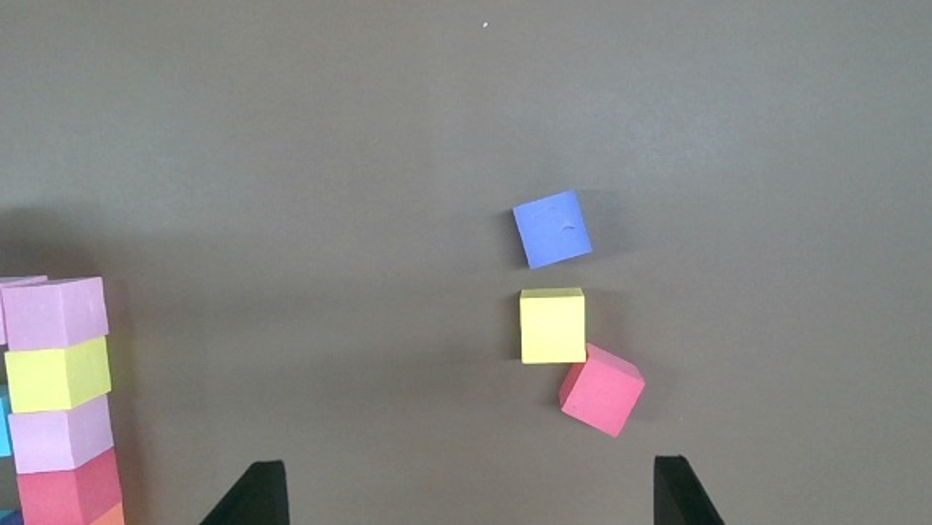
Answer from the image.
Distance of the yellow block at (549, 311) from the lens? 579 mm
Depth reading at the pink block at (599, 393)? 587 mm
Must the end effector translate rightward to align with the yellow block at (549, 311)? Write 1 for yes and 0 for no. 1
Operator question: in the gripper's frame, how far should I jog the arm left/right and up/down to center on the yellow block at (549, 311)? right by 49 mm, down by 52 mm
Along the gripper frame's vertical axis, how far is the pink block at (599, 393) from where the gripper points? down by 131 mm
